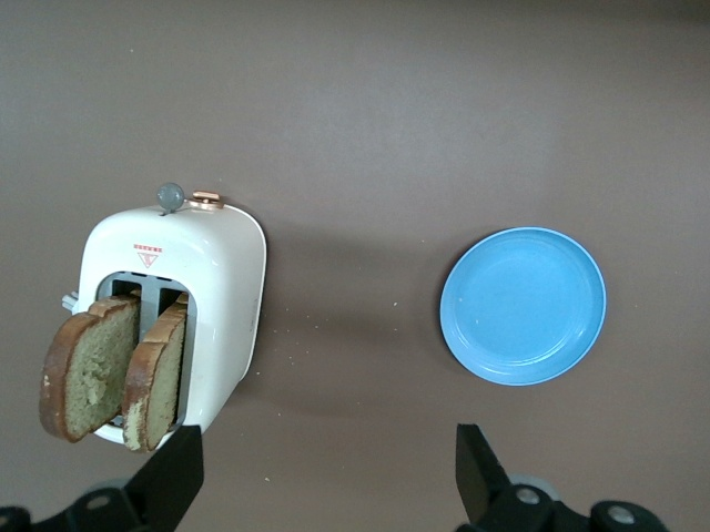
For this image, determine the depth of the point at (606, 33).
roughly 0.475 meters
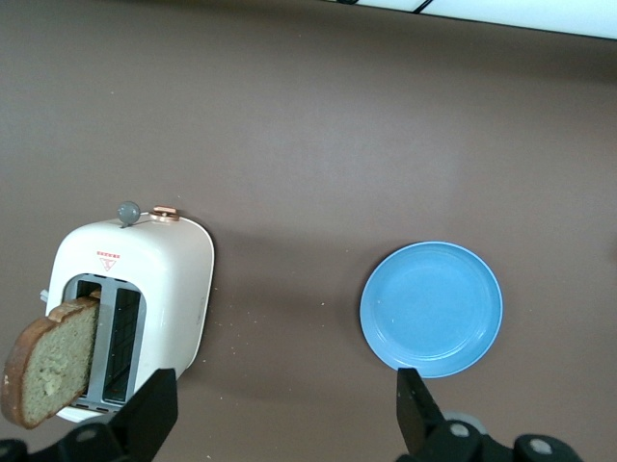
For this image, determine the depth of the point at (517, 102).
roughly 0.510 meters
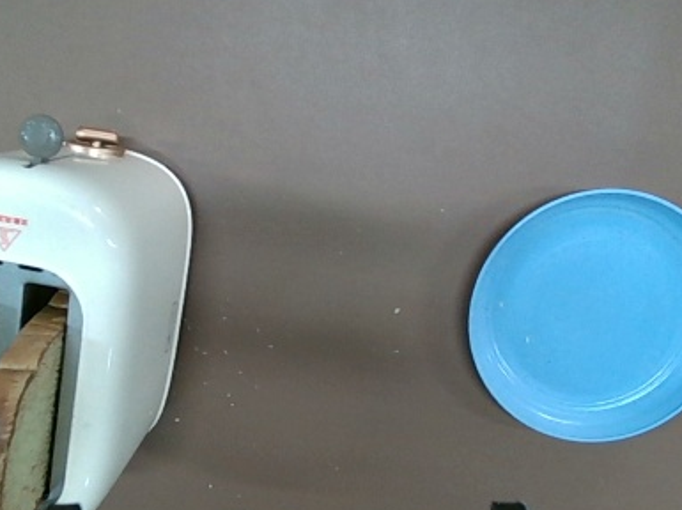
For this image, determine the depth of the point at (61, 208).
roughly 0.357 meters
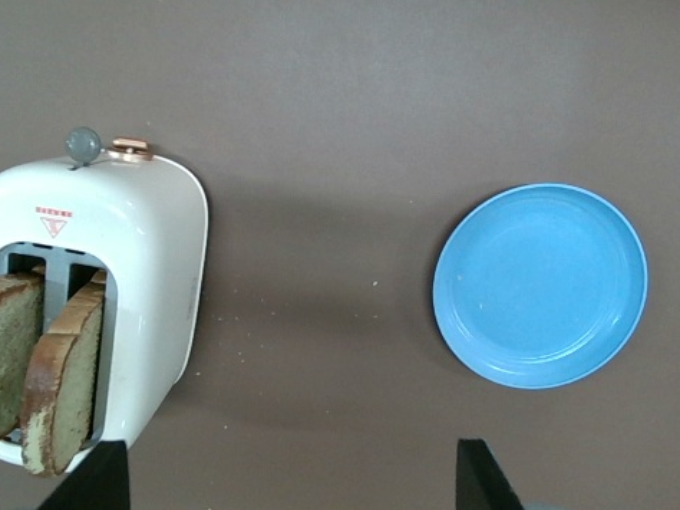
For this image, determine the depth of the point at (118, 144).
roughly 0.455 meters
